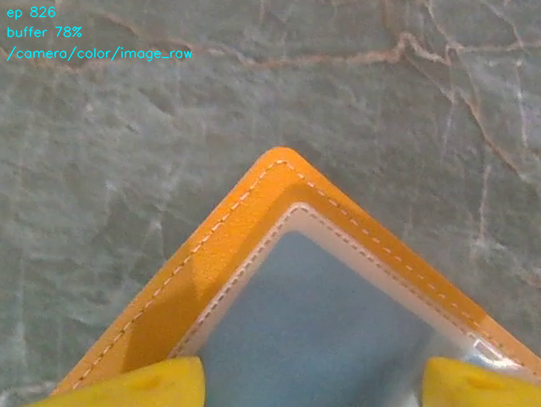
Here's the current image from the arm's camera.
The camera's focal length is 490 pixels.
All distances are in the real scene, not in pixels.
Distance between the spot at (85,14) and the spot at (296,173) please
3 inches

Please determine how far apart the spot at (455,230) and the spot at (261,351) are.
2 inches

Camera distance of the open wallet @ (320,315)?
4 inches

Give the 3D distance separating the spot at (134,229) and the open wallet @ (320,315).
2 inches

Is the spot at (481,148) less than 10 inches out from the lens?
yes

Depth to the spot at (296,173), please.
4 inches

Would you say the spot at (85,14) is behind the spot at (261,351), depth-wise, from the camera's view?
yes

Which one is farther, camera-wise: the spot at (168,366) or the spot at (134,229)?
the spot at (134,229)

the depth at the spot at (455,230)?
4 inches

